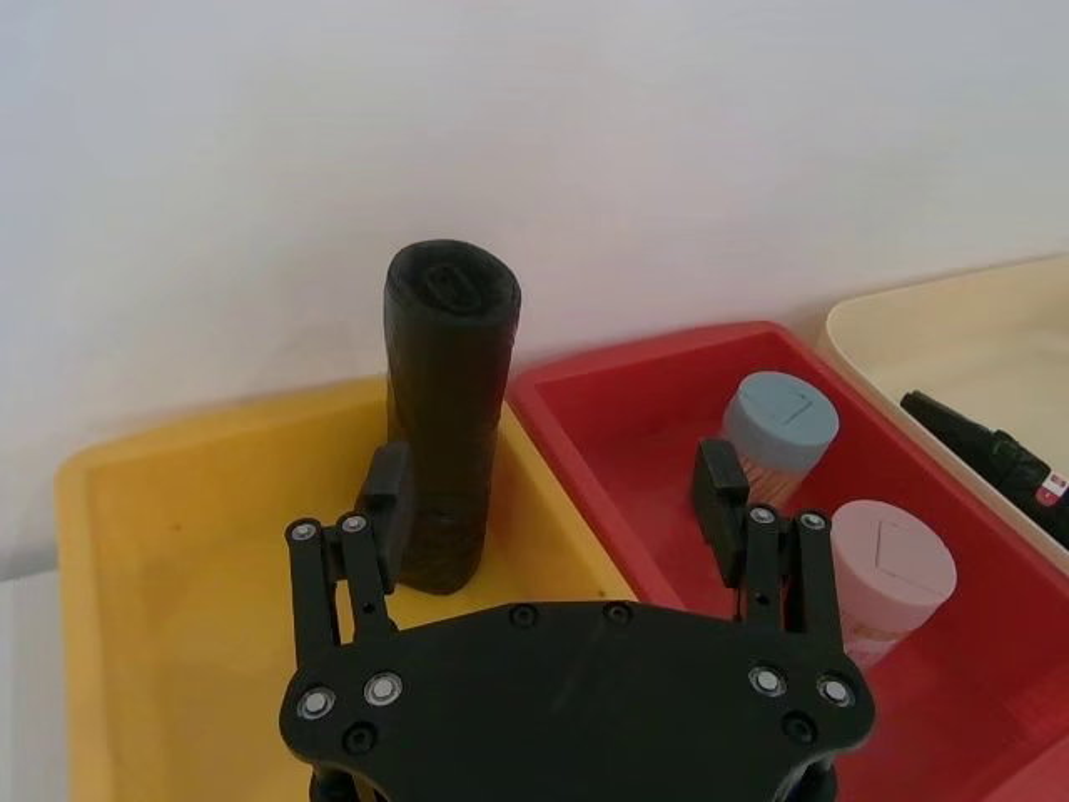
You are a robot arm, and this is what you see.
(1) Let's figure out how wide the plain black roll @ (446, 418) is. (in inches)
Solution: 1.6 inches
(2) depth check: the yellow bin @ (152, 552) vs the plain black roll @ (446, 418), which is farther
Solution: The yellow bin
